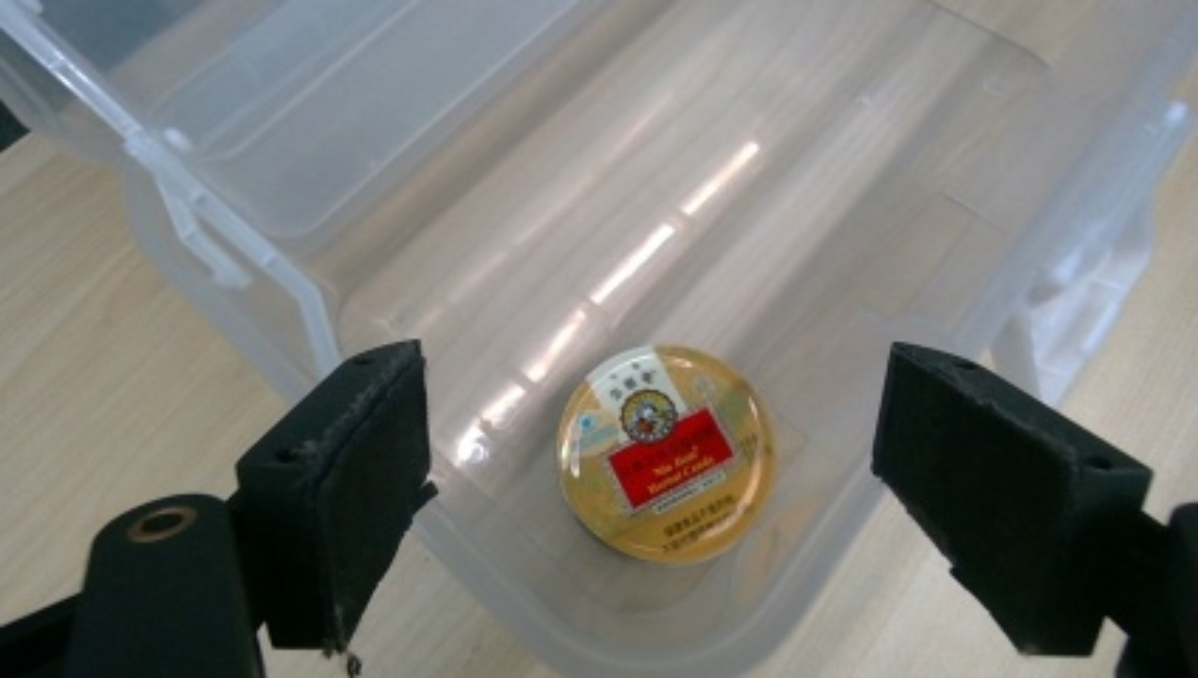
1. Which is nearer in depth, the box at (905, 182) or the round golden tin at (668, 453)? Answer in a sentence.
In this photo, of the box at (905, 182) and the round golden tin at (668, 453), the one closer to the camera is the round golden tin.
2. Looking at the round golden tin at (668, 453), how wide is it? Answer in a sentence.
Measured across, the round golden tin at (668, 453) comes to 6.8 cm.
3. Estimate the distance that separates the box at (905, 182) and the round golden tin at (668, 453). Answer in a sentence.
The segment joining the box at (905, 182) and the round golden tin at (668, 453) has a length of 16.2 cm.
